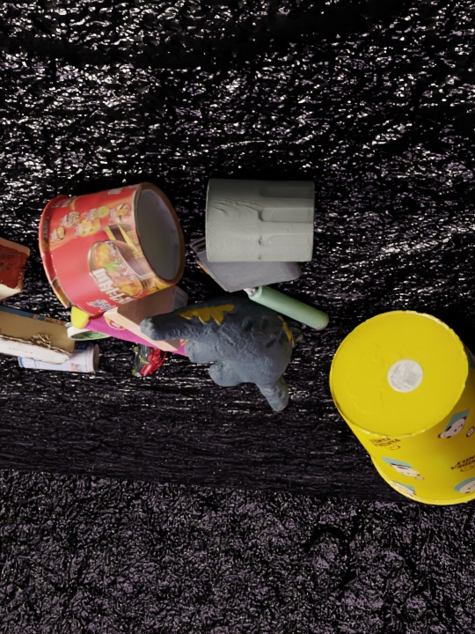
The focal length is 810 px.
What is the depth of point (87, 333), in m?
1.279
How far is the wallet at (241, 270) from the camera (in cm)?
94.3
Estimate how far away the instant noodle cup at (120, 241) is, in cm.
84.9
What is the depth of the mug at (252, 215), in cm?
82.0
